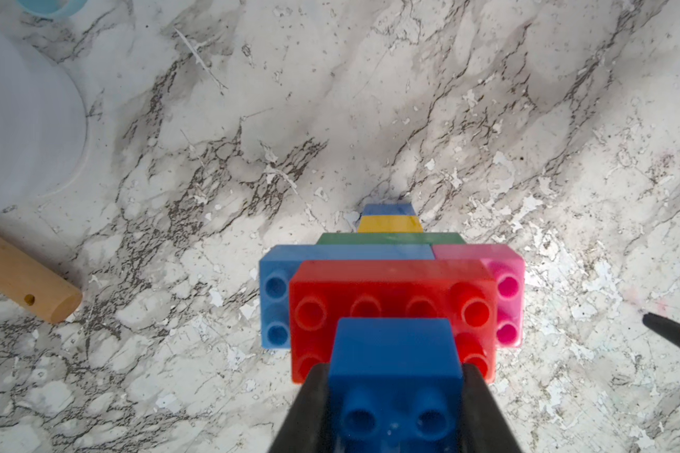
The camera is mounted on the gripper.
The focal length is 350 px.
The approach-axis offset between the TCP and the wooden handle is 10.9 centimetres.
To center on the red block at (337, 289), the arm must translate left.
The arm's lateral step to align the jaws with the wooden handle is 23.4 centimetres to the left.
The up/down offset of the red block at (337, 289) from the tool axis, in the gripper's frame, is 1.9 centimetres up.
